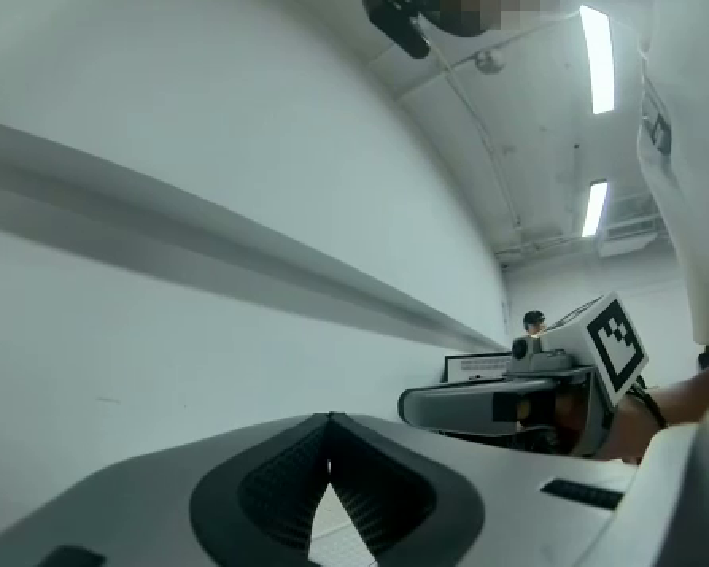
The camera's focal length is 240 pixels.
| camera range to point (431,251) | 1.337 metres. |
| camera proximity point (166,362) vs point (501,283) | Point (166,362). |
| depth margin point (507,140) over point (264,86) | 1.401 metres. |
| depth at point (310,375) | 0.746 metres. |
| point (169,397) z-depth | 0.425 metres. |
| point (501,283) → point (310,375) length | 3.891 metres. |
